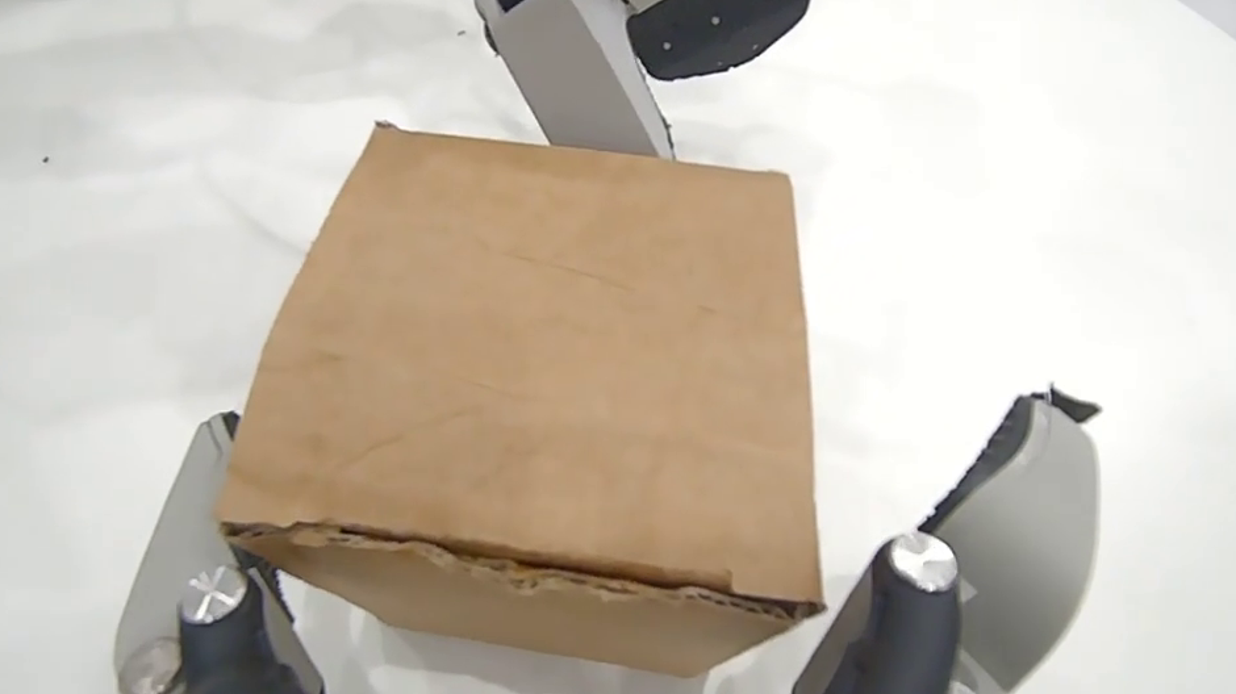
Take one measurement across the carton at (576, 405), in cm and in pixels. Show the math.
Physical span ≈ 7.9 cm
Endpoints: (259, 365), (812, 435)
Span in the image = √((812 - 259)² + (435 - 365)²) = 557 px
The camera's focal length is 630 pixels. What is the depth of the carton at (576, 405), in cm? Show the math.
Distance = focal length · physical span / span in the image = 630 · 7.9 / 557 = 8.9 cm
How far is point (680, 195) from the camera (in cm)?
11.0
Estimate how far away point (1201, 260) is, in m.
0.210
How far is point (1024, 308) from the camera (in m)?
0.201
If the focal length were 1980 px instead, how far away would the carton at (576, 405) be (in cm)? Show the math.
Distance = focal length · physical span / span in the image = 1980 · 7.9 / 557 = 28.1 cm
